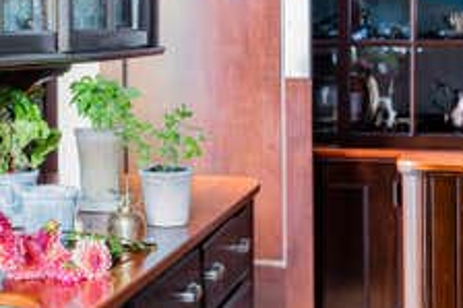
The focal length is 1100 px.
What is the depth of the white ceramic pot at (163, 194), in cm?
258.2
